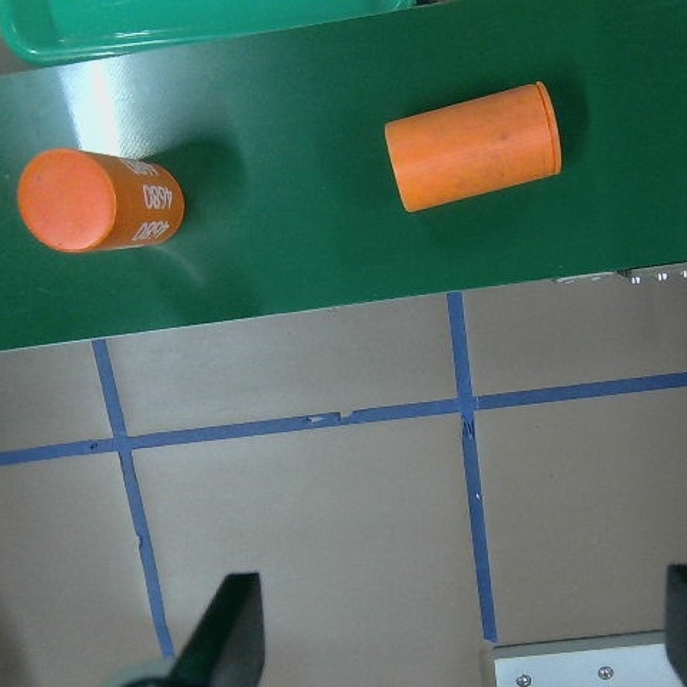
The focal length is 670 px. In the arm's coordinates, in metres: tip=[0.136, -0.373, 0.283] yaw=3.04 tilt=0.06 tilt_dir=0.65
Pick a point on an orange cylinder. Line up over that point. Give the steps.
Orange cylinder: at (85, 201)
Spot straight below the gripper: (448, 361)
Offset right in the image ≈ -0.159 m
Offset up in the image ≈ 0.102 m
Image right, in the arm's axes = (cos(yaw), sin(yaw)) = (cos(3.04), sin(3.04)) = (-0.995, 0.101)
Image up, in the arm's axes = (-sin(yaw), cos(yaw)) = (-0.101, -0.995)
Move = offset right * image right + offset up * image up = -0.159 * (-0.995, 0.101) + 0.102 * (-0.101, -0.995) = (0.148, -0.118) m
Target = tip + move = (0.136, -0.373) + (0.148, -0.118) = (0.284, -0.491) m
Distance to move = sqrt(0.148^2 + (-0.118)^2) = 0.189 m
Lined up to begin with (within 0.02 m)? 0.189 >= 0.02, so no
